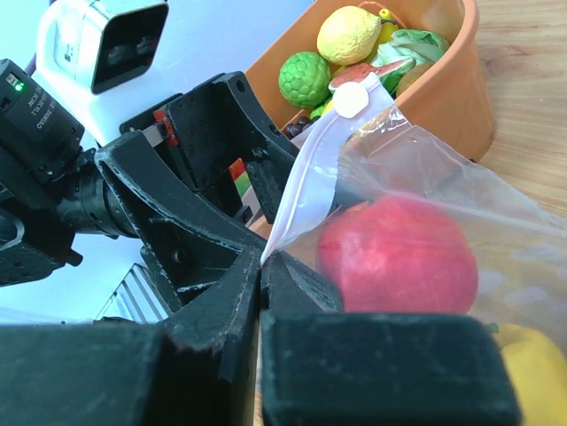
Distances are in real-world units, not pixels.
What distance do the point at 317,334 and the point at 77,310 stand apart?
35.39 inches

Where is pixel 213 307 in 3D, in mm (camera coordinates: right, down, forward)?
(-16, 22, 87)

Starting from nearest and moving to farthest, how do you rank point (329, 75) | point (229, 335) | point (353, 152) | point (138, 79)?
1. point (229, 335)
2. point (353, 152)
3. point (138, 79)
4. point (329, 75)

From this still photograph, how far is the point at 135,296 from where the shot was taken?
75.9cm

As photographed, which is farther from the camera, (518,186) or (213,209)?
(518,186)

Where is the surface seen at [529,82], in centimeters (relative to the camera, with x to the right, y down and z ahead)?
(29.1, -15.3, 44.8)

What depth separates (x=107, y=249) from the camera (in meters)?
0.787

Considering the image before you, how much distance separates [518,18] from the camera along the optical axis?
0.503 meters

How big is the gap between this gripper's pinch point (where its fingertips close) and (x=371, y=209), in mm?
46

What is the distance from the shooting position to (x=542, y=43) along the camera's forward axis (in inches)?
18.22

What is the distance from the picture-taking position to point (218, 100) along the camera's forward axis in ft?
0.719

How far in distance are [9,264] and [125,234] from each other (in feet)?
0.329

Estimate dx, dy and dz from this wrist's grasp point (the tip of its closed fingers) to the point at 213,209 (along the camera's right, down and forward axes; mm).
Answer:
(-23, -19, 22)

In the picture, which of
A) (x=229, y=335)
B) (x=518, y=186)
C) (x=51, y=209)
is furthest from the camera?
(x=518, y=186)

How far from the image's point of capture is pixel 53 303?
759 millimetres

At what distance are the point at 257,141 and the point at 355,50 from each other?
32.6cm

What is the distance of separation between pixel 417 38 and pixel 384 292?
0.353m

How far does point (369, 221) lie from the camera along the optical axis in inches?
5.80

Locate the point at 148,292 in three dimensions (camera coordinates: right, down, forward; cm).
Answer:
(-26.5, 15.6, 74.1)

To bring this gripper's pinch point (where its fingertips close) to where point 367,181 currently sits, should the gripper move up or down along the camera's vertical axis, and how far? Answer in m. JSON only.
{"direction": "up", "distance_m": 0.030}

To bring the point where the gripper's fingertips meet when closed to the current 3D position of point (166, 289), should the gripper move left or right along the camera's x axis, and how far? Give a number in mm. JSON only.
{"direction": "left", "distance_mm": 49}

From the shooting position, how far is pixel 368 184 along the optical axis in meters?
0.155

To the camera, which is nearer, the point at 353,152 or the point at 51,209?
the point at 353,152

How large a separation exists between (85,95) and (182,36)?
0.632 meters

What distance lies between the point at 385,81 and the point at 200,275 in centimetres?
31.4

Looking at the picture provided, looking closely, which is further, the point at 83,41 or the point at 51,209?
the point at 51,209

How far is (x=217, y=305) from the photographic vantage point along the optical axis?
88mm
